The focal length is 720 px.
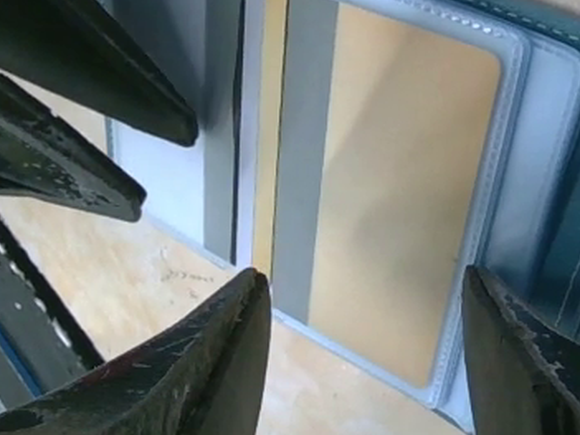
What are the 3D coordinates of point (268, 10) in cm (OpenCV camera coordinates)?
(-0.4, -4.6, 15.7)

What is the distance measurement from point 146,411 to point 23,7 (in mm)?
119

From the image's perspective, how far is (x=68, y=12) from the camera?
16.6cm

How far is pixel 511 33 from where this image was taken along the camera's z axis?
0.117m

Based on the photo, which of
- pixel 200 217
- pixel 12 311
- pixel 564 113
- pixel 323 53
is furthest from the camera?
pixel 12 311

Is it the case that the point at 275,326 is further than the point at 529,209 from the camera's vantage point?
Yes

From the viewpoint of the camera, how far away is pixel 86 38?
0.558 feet

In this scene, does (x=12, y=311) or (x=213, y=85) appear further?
(x=12, y=311)

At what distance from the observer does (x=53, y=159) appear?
16.4 cm

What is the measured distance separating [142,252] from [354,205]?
124 millimetres

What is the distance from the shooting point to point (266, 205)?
0.589 feet

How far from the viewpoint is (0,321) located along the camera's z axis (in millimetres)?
399

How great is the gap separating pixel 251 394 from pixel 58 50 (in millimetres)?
96

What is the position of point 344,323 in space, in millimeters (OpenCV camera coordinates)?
(14, 26, 177)

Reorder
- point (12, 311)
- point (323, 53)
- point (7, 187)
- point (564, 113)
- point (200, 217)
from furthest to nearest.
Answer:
1. point (12, 311)
2. point (200, 217)
3. point (7, 187)
4. point (323, 53)
5. point (564, 113)

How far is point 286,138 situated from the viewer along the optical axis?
6.57 inches

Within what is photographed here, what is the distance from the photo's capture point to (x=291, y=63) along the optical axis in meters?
0.157

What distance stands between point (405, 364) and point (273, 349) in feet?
0.214

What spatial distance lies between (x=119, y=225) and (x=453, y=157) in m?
0.163

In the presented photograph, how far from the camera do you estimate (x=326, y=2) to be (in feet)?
0.468

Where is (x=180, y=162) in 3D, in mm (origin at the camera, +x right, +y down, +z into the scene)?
(-29, -15, 203)

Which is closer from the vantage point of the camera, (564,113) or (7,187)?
(564,113)

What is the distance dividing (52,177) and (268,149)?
0.162 feet
